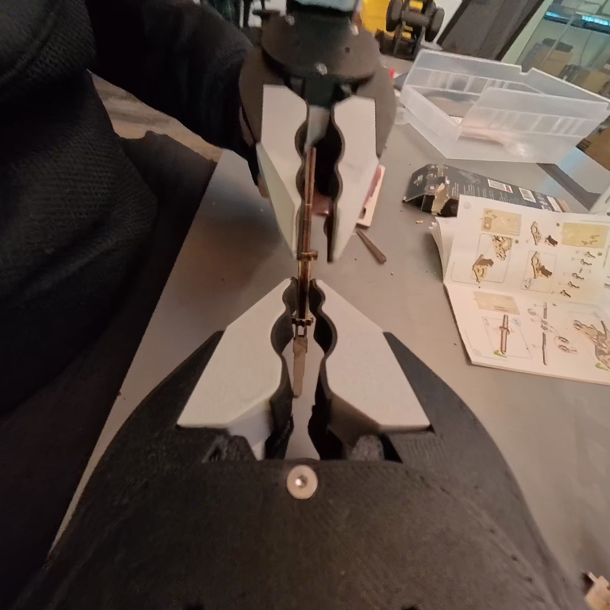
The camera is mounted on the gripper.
need distance the thin wooden rod seen at (x=307, y=214) to the loose stick seen at (x=371, y=247)

My estimate is 0.159 m.

How far is the thin wooden rod seen at (x=307, y=214) from me, looking through this camera?

Close to 0.130 m.

What is the depth value of the instruction booklet seen at (x=528, y=280)?

It's 0.261 m away.

Which has the lower depth value, the black box seen at (x=462, y=188) or the spot at (x=529, y=109)?

It's the black box seen at (x=462, y=188).

Please report the distance between the lens and the spot at (x=269, y=188).

It's roughly 0.137 m from the lens.

What's the distance to the grey table seen at (x=379, y=297) from the camera position?

Estimated at 0.238 m.

Distance of the spot at (x=2, y=362) from the lens?

The camera is 0.128 m from the spot at (x=2, y=362).

From the camera's point of view, is the spot at (x=175, y=295) or the loose stick seen at (x=371, y=247) farther away?

The loose stick seen at (x=371, y=247) is the farther one.

